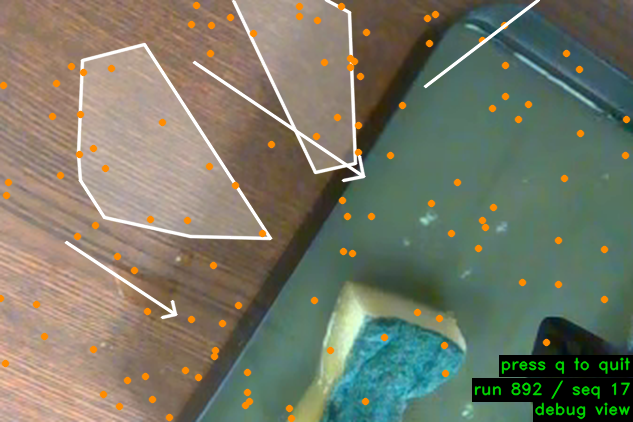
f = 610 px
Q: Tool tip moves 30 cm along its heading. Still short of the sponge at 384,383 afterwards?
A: no
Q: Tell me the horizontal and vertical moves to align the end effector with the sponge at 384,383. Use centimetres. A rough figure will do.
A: Move the gripper 6 cm to the right and 13 cm down.
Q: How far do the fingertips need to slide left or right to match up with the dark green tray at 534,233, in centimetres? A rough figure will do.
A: That's 14 cm to the right.
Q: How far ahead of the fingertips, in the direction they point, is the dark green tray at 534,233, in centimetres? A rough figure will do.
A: Approximately 16 cm.
